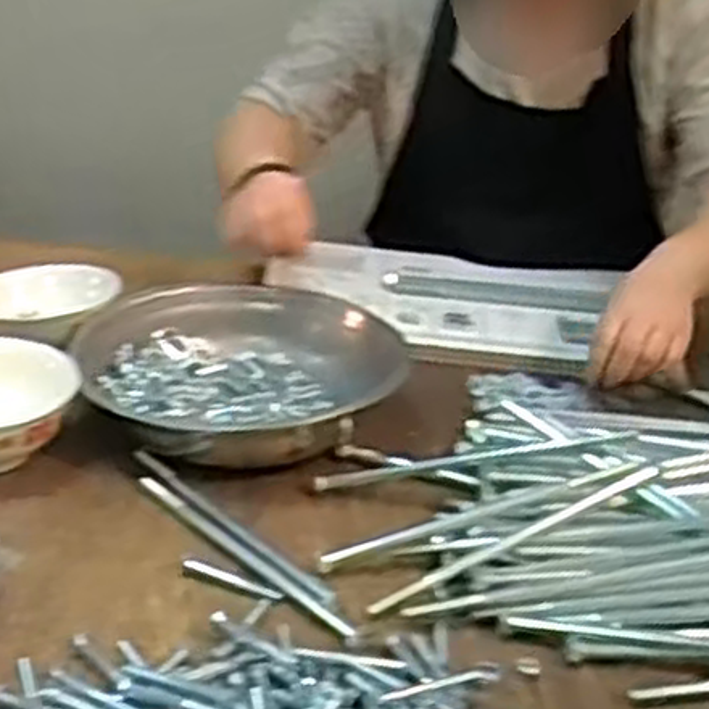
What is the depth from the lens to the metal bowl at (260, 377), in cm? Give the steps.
Edge pixels: (72, 357), (411, 357)
Real size across the view ≈ 27.2 cm
Size in pixels = 411 − 72 = 339 px
Focal length ≈ 1150 px
Distance from the camera = focal length × real size / size in pixels = 1150 × 27.2 / 339 = 92.3 cm
